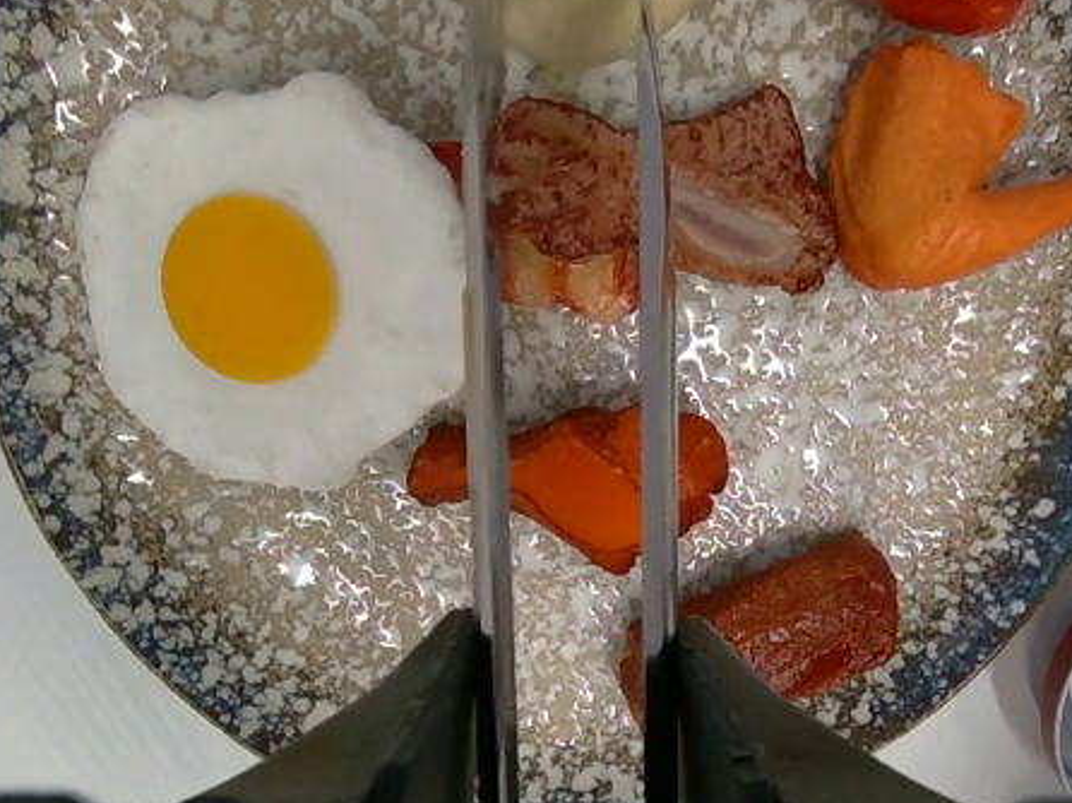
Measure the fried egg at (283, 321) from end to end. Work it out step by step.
Real size ≈ 8.3 cm
Edges: (249, 95), (308, 487)
Size in the image = √((308 - 249)² + (487 - 95)²) = 396 px
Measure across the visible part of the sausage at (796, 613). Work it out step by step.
Real size ≈ 3.5 cm
Edges: (776, 565), (829, 689)
Size in the image = √((829 - 776)² + (689 - 565)²) = 135 px
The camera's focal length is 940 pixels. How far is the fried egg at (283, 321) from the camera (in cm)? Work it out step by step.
Distance = focal length · real size / size in the image = 940 · 8.3 / 396 = 19.7 cm
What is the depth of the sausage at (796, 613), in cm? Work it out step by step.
Distance = focal length · real size / size in the image = 940 · 3.5 / 135 = 24.4 cm
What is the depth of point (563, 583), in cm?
24.2
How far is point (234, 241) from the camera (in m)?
0.194
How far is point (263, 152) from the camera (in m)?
0.190
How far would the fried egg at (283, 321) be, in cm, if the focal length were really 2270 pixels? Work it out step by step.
Distance = focal length · real size / size in the image = 2270 · 8.3 / 396 = 47.6 cm
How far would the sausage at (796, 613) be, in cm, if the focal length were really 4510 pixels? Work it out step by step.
Distance = focal length · real size / size in the image = 4510 · 3.5 / 135 = 116.9 cm
